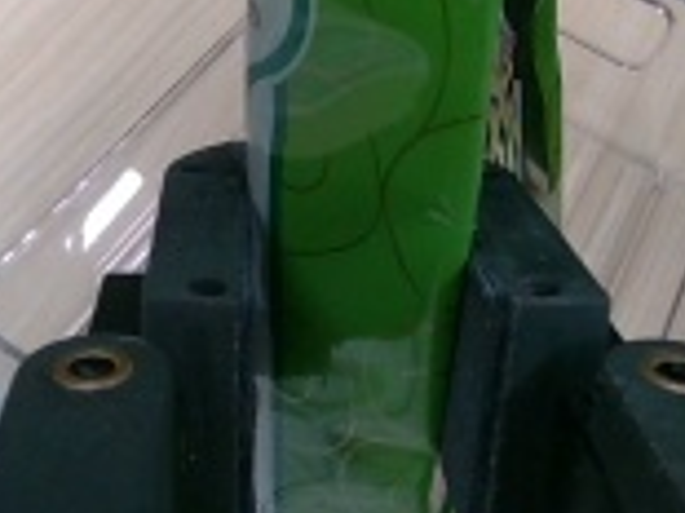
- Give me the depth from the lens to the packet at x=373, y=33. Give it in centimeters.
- It's about 7.9 centimeters away.
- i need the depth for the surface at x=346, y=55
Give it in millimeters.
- Around 80 millimeters.
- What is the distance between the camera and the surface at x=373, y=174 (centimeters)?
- Depth: 8.5 centimeters.
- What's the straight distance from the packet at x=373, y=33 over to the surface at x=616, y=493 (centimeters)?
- Straight line: 4.1 centimeters.
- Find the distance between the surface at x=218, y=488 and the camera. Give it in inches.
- Its depth is about 3.4 inches.
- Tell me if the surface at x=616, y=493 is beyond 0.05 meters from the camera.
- yes
